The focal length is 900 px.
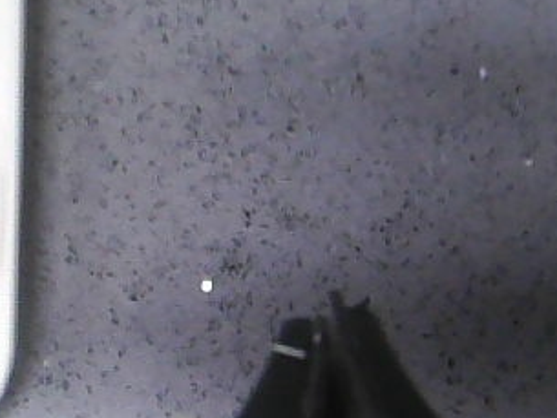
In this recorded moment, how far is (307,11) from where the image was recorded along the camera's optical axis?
0.941 ft

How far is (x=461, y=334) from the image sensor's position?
0.275m

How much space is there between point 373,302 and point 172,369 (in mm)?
64

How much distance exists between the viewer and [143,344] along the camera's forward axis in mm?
277

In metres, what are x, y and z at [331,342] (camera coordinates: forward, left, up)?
(0.108, -0.006, -0.016)

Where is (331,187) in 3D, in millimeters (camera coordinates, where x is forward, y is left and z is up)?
(281, -17, 7)

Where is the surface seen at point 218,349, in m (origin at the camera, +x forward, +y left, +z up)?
(0.276, 0.018, -0.042)

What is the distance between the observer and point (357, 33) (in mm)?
286

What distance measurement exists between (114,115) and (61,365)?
77mm

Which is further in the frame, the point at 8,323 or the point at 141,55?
the point at 141,55

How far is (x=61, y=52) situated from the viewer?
28.7 centimetres

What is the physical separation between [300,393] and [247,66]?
0.203m

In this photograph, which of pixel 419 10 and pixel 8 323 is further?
pixel 419 10

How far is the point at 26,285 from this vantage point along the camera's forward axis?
0.279 meters

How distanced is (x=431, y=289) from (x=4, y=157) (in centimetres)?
13.7

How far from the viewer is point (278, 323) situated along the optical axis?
0.907 ft

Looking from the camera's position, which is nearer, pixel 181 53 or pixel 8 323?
pixel 8 323

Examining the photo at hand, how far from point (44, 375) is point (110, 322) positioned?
0.024 metres

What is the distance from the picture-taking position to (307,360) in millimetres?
101

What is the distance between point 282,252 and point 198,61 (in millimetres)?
67

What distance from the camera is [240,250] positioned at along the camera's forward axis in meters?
0.279
